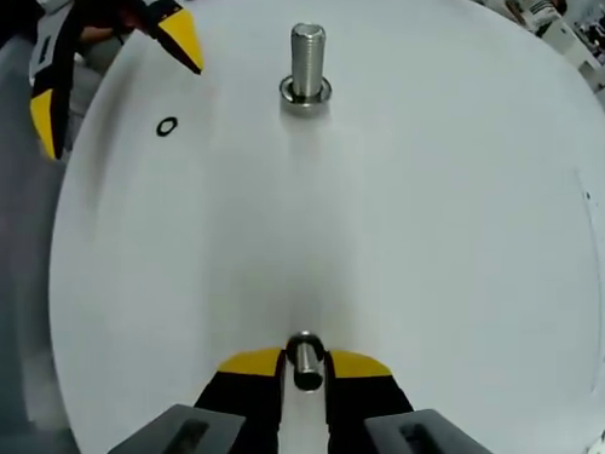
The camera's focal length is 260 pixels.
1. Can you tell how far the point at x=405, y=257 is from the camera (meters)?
0.144
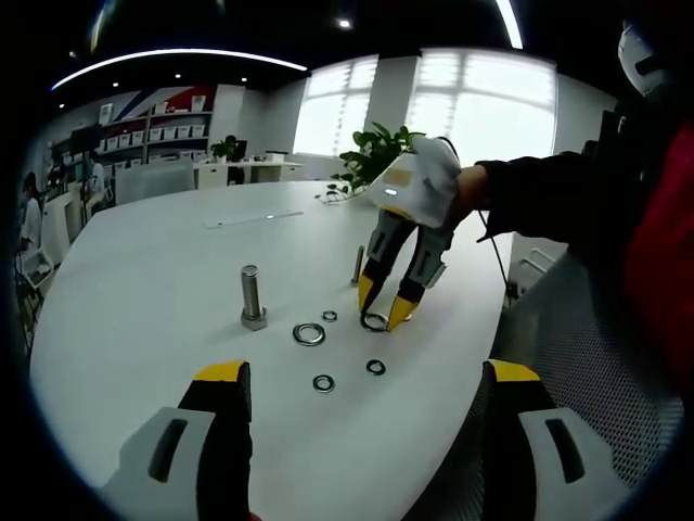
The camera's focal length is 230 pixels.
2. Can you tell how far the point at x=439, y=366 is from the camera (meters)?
0.225
